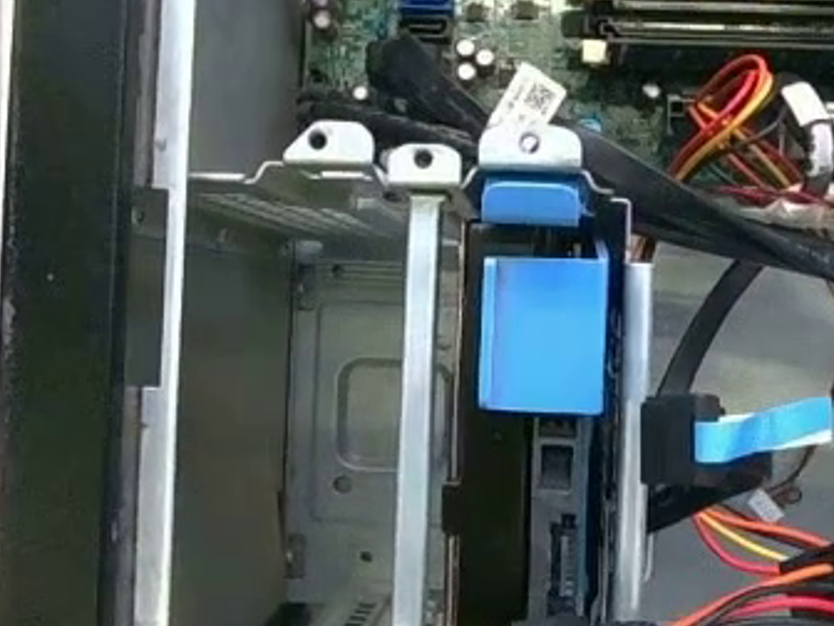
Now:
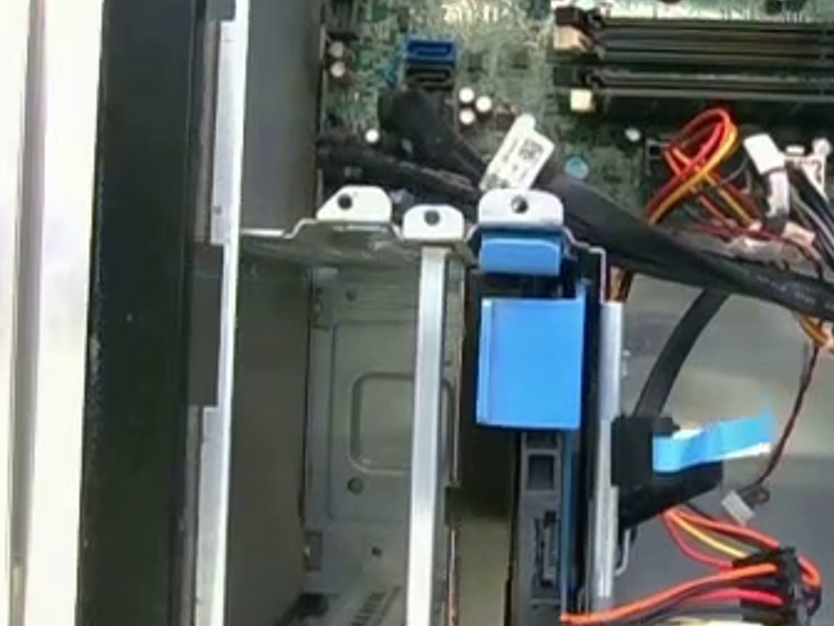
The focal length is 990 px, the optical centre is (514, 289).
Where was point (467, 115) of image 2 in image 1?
[467, 70]
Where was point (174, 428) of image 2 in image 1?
[107, 412]
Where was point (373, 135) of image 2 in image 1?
[361, 92]
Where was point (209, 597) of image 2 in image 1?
[151, 618]
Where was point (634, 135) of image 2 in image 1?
[652, 91]
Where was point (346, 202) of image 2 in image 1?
[319, 140]
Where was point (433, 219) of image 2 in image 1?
[424, 160]
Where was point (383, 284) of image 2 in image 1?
[374, 260]
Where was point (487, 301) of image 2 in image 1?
[491, 261]
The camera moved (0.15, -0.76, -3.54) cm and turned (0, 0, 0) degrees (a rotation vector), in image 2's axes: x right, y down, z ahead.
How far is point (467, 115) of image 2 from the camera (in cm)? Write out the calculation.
Match in image 1: (467, 70)
Lens distortion: small
Corrected for the turn = (467, 70) rotated by (0, 0, 0) degrees = (467, 70)
Disparity in y = 70 - 115 = -45 px
Pixels from centre = 70 - 289 = -219 px
Depth = (focal length · move down - pixels from centre · move ahead) / disparity = (990 · (-0.76) - (-219) · (-3.54)) / (-45) = (-752.4 - 775.26) / (-45) = -1527.66 / (-45) = 33.9 cm
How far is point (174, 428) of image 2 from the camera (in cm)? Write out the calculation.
Match in image 1: (107, 412)
Lens distortion: small
Corrected for the turn = (107, 412) rotated by (0, 0, 0) degrees = (107, 412)
Disparity in x = 107 - 174 = -67 px
Pixels from centre = 107 - 514 = -407 px
Depth = (focal length · move right - pixels from centre · move ahead) / disparity = (990 · 0.15 - (-407) · (-3.54)) / (-67) = (148.5 - 1440.78) / (-67) = -1292.28 / (-67) = 19.3 cm
